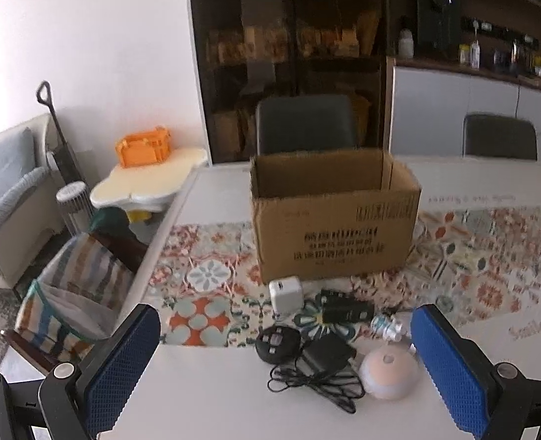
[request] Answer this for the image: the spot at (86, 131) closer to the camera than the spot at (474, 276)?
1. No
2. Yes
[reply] 1
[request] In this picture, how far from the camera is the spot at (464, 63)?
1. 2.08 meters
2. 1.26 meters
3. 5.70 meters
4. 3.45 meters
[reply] 2
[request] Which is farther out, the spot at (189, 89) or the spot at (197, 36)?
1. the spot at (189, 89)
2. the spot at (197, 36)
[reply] 1
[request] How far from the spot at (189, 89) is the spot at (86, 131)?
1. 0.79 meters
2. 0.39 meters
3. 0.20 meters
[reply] 1
